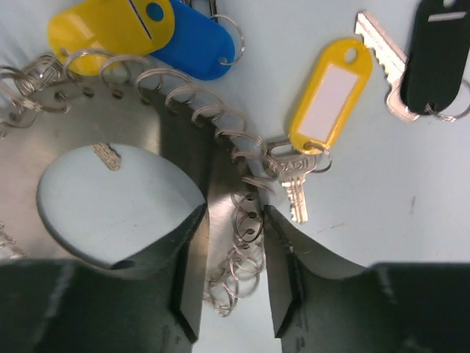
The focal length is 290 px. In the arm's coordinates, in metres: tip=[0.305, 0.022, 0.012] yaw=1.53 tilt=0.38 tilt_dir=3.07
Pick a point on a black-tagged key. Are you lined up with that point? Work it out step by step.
Black-tagged key: pixel (439, 52)
Where the gripper would land: (236, 208)
Gap right in the picture ~ 0.086 m
Gap up in the picture ~ 0.075 m
Picture right, in the arm's axes = (cos(yaw), sin(yaw)) = (cos(1.53), sin(1.53)) = (0.041, 0.999)
Picture up, in the arm's axes = (-sin(yaw), cos(yaw)) = (-0.999, 0.041)
Move = gap right * picture right + gap up * picture up = 0.086 * (0.041, 0.999) + 0.075 * (-0.999, 0.041) = (-0.071, 0.089) m
Target = tip + move = (0.305, 0.022) + (-0.071, 0.089) = (0.234, 0.111) m
Length of the move = sqrt((-0.071)**2 + 0.089**2) = 0.114 m
Lined up (within 0.02 m)? 0.114 >= 0.02, so no
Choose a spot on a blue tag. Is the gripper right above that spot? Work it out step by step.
Blue tag: pixel (194, 44)
Where the gripper would land: (236, 208)
Gap right in the picture ~ -0.015 m
Gap up in the picture ~ 0.078 m
Picture right, in the arm's axes = (cos(yaw), sin(yaw)) = (cos(1.53), sin(1.53)) = (0.041, 0.999)
Picture up, in the arm's axes = (-sin(yaw), cos(yaw)) = (-0.999, 0.041)
Move = gap right * picture right + gap up * picture up = -0.015 * (0.041, 0.999) + 0.078 * (-0.999, 0.041) = (-0.079, -0.012) m
Target = tip + move = (0.305, 0.022) + (-0.079, -0.012) = (0.226, 0.010) m
Length of the move = sqrt((-0.079)**2 + (-0.012)**2) = 0.080 m
Lined up (within 0.02 m)? 0.080 >= 0.02, so no
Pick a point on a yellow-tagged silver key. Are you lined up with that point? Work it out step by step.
Yellow-tagged silver key: pixel (327, 91)
Where the gripper would land: (236, 208)
Gap right in the picture ~ 0.041 m
Gap up in the picture ~ 0.059 m
Picture right, in the arm's axes = (cos(yaw), sin(yaw)) = (cos(1.53), sin(1.53)) = (0.041, 0.999)
Picture up, in the arm's axes = (-sin(yaw), cos(yaw)) = (-0.999, 0.041)
Move = gap right * picture right + gap up * picture up = 0.041 * (0.041, 0.999) + 0.059 * (-0.999, 0.041) = (-0.057, 0.043) m
Target = tip + move = (0.305, 0.022) + (-0.057, 0.043) = (0.248, 0.065) m
Length of the move = sqrt((-0.057)**2 + 0.043**2) = 0.071 m
Lined up (within 0.02 m)? 0.071 >= 0.02, so no
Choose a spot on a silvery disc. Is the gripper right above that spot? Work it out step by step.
Silvery disc: pixel (139, 125)
Where the gripper would land: (236, 208)
Gap right in the picture ~ -0.042 m
Gap up in the picture ~ 0.046 m
Picture right, in the arm's axes = (cos(yaw), sin(yaw)) = (cos(1.53), sin(1.53)) = (0.041, 0.999)
Picture up, in the arm's axes = (-sin(yaw), cos(yaw)) = (-0.999, 0.041)
Move = gap right * picture right + gap up * picture up = -0.042 * (0.041, 0.999) + 0.046 * (-0.999, 0.041) = (-0.048, -0.040) m
Target = tip + move = (0.305, 0.022) + (-0.048, -0.040) = (0.257, -0.018) m
Length of the move = sqrt((-0.048)**2 + (-0.040)**2) = 0.062 m
Lined up (within 0.02 m)? 0.062 >= 0.02, so no
